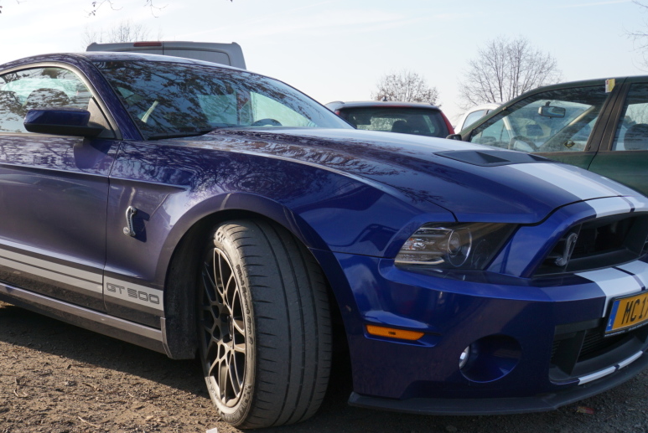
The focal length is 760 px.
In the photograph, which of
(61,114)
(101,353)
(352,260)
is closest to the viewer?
(352,260)

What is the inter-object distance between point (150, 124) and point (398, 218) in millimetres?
1328

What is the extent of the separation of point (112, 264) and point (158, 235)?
1.00 ft

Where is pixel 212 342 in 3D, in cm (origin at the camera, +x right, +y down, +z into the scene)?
(-44, 49, 296)

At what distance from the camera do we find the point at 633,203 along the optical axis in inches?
122

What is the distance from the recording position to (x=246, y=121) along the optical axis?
11.8ft

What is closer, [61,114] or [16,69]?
[61,114]

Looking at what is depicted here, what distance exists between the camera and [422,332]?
249 centimetres

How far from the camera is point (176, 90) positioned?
3593 millimetres

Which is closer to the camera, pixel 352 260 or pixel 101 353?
pixel 352 260

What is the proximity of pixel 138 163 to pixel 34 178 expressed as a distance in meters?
0.68

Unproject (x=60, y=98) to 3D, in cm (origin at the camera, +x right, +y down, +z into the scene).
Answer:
(-127, -57, 360)

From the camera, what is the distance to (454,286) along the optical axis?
248 centimetres

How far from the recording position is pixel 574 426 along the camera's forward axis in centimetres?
311

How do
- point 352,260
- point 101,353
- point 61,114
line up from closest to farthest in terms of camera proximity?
1. point 352,260
2. point 61,114
3. point 101,353

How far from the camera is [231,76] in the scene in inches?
158

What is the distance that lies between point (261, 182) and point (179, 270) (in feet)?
1.74

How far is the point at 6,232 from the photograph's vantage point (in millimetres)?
3576

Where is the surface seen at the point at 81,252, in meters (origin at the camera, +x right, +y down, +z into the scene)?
(-1.06, 0.16, 3.25)

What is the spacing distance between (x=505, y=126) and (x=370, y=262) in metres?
3.61

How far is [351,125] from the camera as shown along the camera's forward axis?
4.24 meters

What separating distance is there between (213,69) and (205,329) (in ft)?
5.26

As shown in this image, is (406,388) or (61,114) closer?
(406,388)
